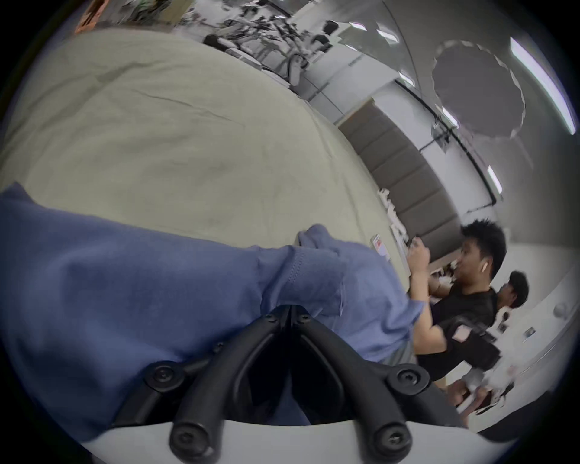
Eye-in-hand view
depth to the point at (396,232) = 65.9 centimetres
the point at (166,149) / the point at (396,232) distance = 79.4 centimetres
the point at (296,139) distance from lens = 32.1 centimetres
